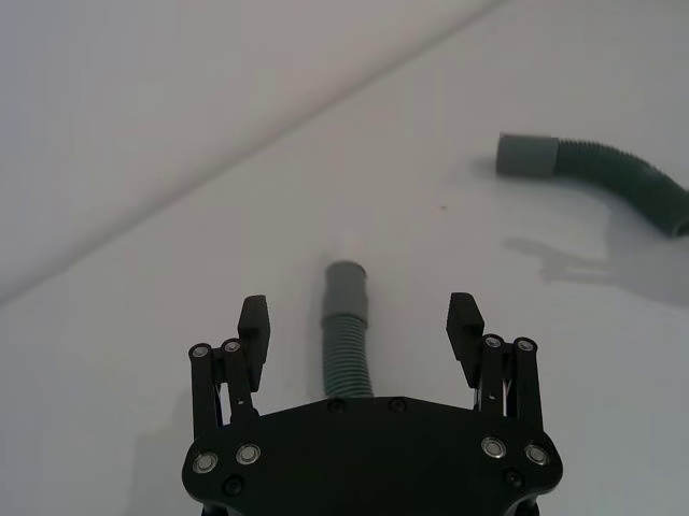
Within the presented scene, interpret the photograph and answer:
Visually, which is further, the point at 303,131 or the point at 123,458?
the point at 303,131

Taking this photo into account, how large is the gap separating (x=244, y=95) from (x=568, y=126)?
25.4 cm

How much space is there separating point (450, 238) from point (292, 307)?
0.358ft

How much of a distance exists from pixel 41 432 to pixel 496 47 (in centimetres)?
46.0

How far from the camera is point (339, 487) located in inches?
3.44

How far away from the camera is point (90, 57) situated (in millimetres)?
222

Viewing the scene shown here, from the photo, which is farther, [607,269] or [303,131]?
[303,131]

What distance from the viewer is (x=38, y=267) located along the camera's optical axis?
257mm

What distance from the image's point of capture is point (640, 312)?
9.02 inches

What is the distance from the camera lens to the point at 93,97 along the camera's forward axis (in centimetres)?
23.3

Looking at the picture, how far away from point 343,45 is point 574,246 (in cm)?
24.1

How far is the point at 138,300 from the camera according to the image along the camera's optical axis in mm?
238

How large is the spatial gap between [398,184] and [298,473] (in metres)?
0.236

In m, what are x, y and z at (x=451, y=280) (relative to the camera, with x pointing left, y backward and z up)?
(-0.063, -0.246, -0.012)

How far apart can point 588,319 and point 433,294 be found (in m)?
0.084

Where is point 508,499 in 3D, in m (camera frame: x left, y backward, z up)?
(-0.034, -0.086, -0.049)

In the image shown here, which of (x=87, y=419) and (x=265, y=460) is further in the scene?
(x=87, y=419)

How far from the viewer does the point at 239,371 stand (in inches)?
5.32

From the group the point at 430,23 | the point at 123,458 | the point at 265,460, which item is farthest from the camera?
the point at 430,23

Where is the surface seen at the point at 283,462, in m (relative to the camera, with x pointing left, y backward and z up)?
(0.013, -0.094, -0.045)

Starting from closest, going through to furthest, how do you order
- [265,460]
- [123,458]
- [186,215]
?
1. [265,460]
2. [123,458]
3. [186,215]

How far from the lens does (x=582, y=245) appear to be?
26.3 cm

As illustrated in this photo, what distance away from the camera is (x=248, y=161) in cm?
31.6
